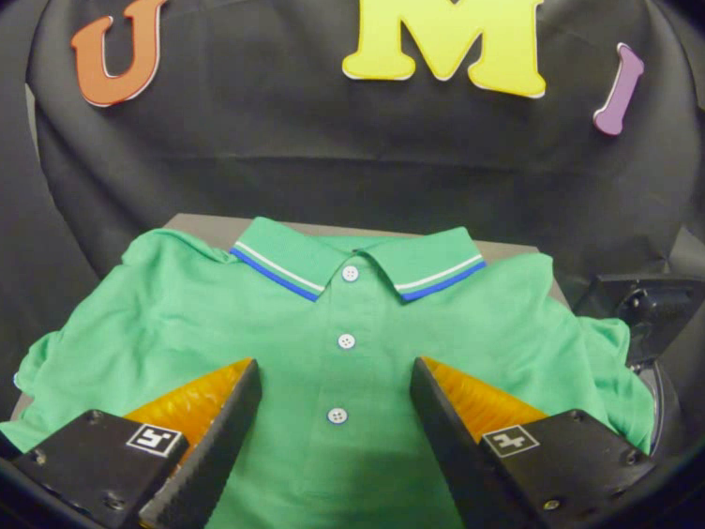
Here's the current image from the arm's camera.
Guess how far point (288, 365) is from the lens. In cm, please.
15 cm.
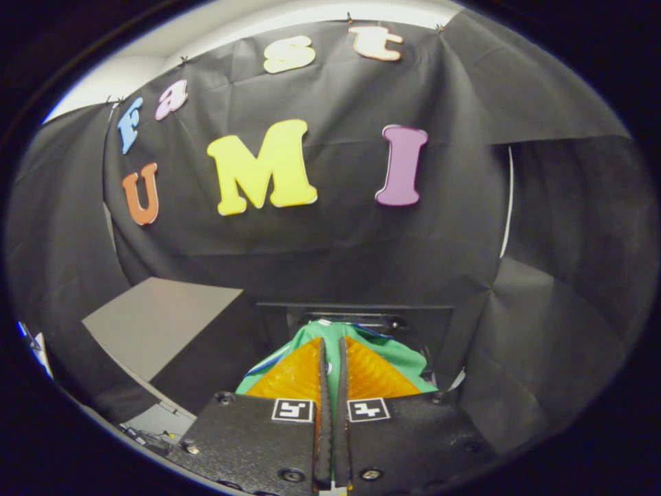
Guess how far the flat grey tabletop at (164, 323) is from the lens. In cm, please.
30 cm.
